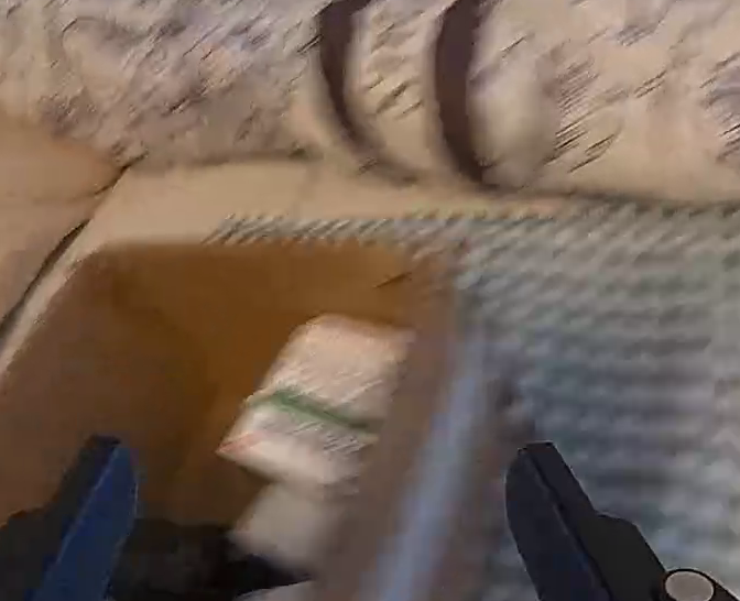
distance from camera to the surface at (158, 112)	59.3 centimeters
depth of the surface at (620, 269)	38.4 centimeters
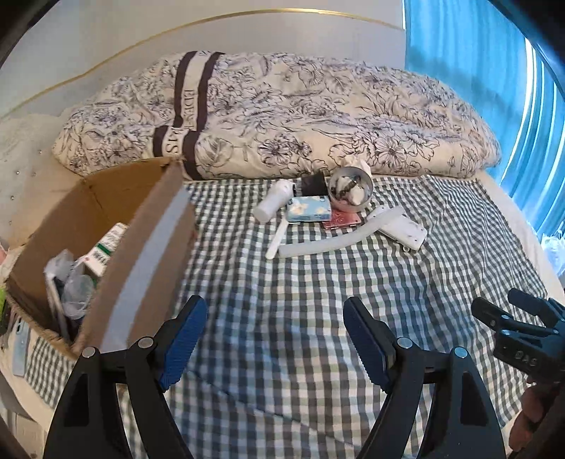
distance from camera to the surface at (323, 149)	43.2 centimeters
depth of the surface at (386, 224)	32.4 centimeters
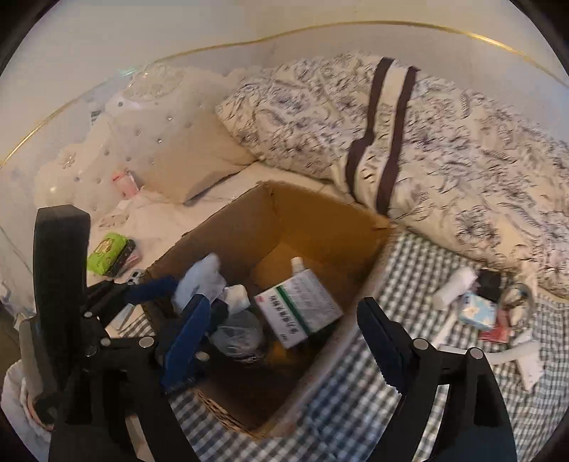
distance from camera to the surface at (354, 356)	26.7 centimeters
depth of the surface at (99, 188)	70.0 centimeters
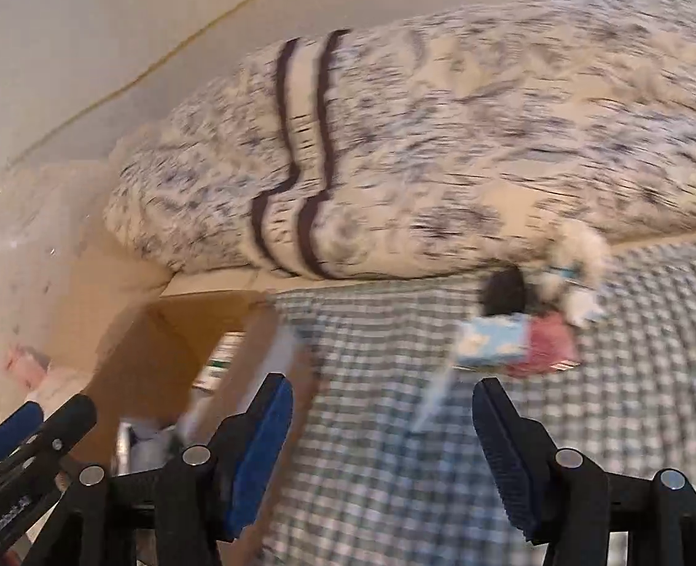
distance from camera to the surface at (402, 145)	62.2 centimeters
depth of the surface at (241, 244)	61.3 centimeters
